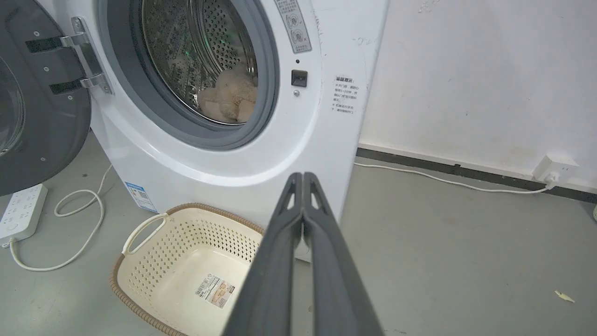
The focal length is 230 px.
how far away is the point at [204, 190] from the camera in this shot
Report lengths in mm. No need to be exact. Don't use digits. five hundred forty-nine millimetres
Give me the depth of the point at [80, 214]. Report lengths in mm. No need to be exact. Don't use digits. seven hundred fifty-seven millimetres
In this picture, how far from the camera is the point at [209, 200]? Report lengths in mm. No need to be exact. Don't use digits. five hundred seventy millimetres
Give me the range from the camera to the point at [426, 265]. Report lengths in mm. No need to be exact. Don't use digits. six hundred thirty-nine millimetres
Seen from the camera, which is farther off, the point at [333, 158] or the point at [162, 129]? the point at [162, 129]
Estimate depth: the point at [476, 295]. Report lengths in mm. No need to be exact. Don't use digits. five hundred seventy-eight millimetres
